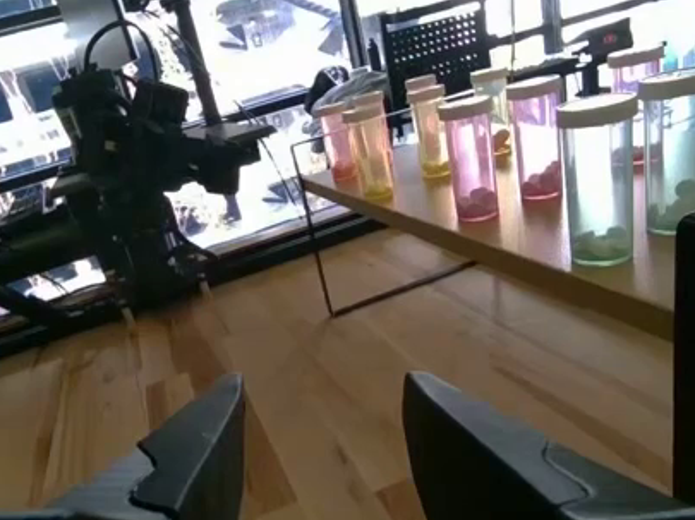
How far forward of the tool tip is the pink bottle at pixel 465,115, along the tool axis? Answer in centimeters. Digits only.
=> 19.8
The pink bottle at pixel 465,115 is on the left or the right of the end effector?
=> right
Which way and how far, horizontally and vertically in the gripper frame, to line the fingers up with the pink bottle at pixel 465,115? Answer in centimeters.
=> right: 8.2 and up: 4.4
